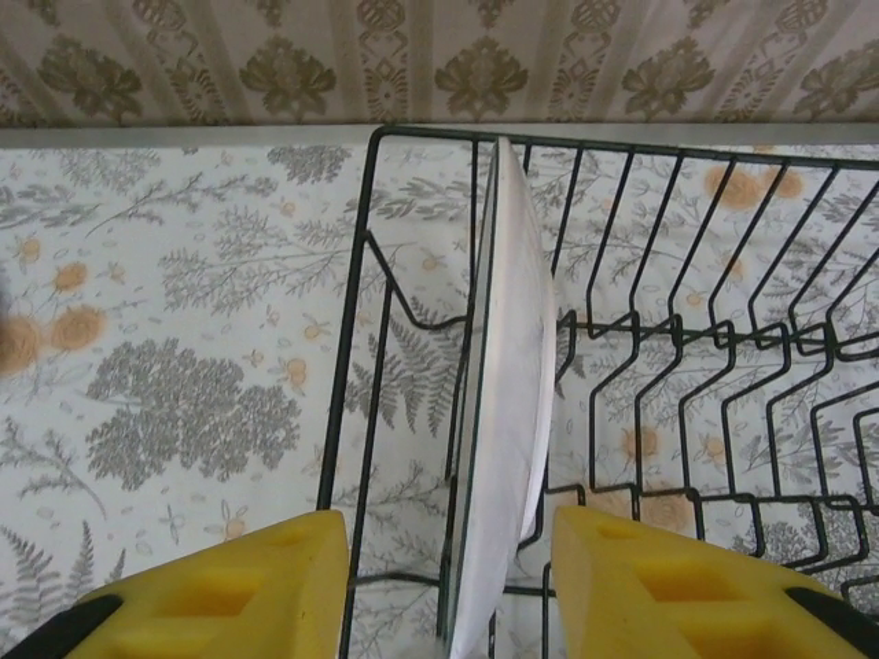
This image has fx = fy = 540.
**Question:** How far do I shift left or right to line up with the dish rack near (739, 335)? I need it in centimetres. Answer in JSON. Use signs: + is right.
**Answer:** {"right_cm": 19.3}

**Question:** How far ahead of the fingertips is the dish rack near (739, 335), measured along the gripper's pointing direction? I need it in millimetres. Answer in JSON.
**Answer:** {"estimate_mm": 241}

